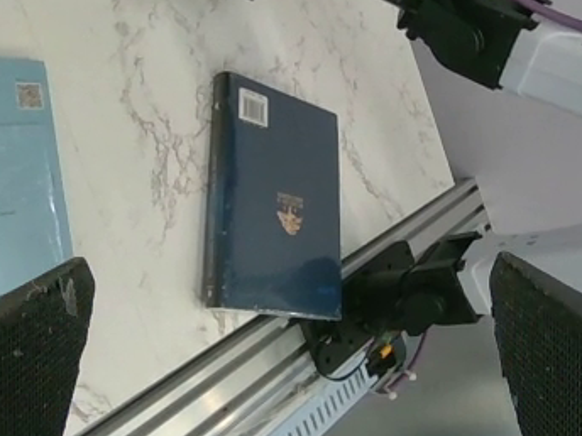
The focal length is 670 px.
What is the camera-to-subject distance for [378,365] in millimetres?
727

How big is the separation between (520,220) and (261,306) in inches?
19.31

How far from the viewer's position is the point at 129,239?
1.758ft

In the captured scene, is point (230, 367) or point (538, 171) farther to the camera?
point (538, 171)

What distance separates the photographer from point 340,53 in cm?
76.1

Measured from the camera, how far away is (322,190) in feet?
2.20

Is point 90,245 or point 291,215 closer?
point 90,245

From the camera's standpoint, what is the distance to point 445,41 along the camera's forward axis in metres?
0.47

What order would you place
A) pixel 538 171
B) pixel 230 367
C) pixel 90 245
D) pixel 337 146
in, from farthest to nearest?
1. pixel 538 171
2. pixel 337 146
3. pixel 230 367
4. pixel 90 245

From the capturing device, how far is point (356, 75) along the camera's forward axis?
77.7 centimetres

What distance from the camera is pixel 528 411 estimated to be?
0.12m

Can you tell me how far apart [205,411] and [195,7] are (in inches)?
14.34

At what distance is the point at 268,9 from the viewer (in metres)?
0.69

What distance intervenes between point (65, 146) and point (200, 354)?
0.21 meters

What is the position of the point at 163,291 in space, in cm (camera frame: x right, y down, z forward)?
(-10.5, 6.0, 55.2)

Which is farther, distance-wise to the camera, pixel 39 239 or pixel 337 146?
pixel 337 146

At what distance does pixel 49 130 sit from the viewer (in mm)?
486

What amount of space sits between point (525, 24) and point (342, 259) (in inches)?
13.43

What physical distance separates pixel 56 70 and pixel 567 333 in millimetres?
481

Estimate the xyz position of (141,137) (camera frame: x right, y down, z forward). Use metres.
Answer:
(-0.126, -0.068, 0.555)

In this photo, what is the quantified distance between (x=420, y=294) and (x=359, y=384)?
14.6cm

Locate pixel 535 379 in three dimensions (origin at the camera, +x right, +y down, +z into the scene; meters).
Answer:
(0.044, 0.029, 0.119)

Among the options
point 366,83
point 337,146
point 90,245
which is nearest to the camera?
point 90,245
